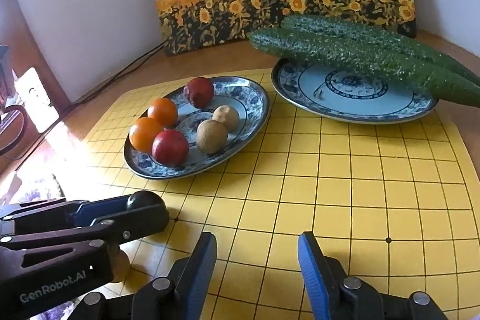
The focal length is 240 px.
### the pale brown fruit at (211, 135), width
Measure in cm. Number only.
2.4

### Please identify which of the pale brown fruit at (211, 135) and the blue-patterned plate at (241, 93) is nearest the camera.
pale brown fruit

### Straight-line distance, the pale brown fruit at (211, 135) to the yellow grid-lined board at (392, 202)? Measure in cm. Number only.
13.8

